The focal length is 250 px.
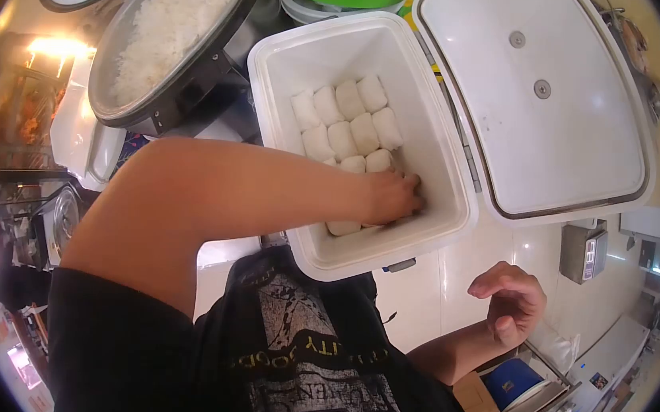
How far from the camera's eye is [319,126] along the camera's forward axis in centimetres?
42.4

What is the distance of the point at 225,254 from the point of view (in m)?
0.526

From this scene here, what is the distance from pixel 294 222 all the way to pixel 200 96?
0.587 feet

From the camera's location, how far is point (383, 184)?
0.314m

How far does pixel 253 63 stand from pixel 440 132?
0.835 feet

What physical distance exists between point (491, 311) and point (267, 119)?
375 millimetres

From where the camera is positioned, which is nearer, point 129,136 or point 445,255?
point 129,136

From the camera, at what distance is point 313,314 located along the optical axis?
23.4 cm

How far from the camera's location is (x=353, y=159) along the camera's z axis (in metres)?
0.418

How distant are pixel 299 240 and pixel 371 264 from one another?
0.084m

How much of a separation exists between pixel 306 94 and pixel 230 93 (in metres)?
0.190

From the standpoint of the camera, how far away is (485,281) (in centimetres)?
20.6

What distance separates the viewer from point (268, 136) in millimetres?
270

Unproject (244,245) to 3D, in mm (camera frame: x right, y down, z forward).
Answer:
(-192, 90, 526)

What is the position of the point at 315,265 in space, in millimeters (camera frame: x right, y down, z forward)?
(-17, 67, 270)

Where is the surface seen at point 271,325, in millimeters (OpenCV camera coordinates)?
(-63, 128, 235)

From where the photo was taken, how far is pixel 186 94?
227mm

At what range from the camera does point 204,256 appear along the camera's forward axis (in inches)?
20.71

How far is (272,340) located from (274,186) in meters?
0.151
